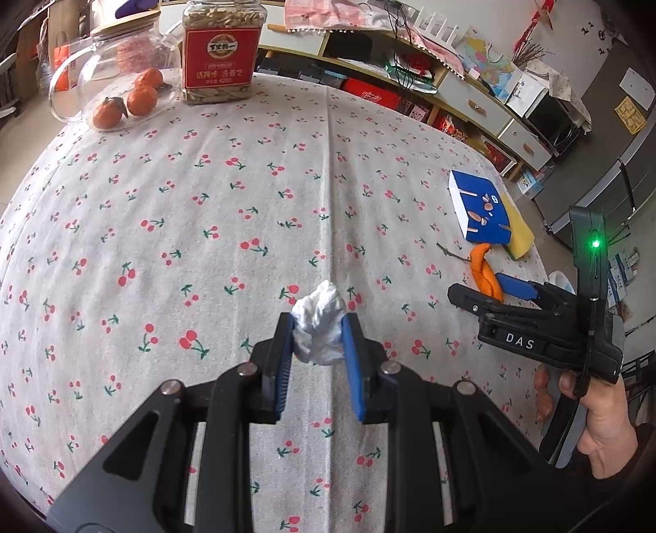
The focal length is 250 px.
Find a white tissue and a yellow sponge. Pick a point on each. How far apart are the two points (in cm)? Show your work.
White tissue: at (317, 313), depth ≈ 11.1 cm
Yellow sponge: at (522, 238), depth ≈ 24.9 cm
Gap in the image plane ≈ 27.4 cm
Depth gap = 24.9 − 11.1 = 13.8 cm
Straight-line distance = √(gap in the image plane² + depth gap²) = √(27.4² + 13.8²) = 30.7 cm
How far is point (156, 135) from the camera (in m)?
0.194
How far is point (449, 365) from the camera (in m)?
0.167
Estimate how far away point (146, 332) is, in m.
0.119
